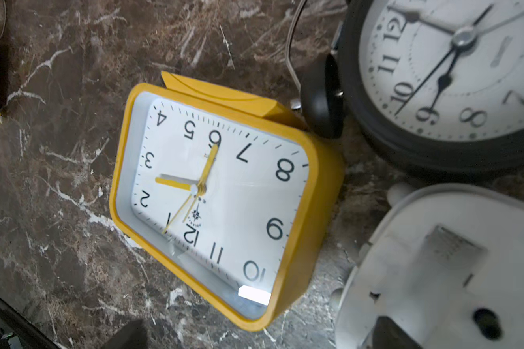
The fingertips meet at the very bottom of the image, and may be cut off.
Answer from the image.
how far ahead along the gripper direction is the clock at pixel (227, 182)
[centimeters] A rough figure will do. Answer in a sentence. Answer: The forward distance from the fingertips along the gripper's axis to the clock at pixel (227, 182) is 8 cm.
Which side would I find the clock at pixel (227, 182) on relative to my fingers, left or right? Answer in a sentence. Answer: With the gripper as reference, the clock at pixel (227, 182) sits to the left.
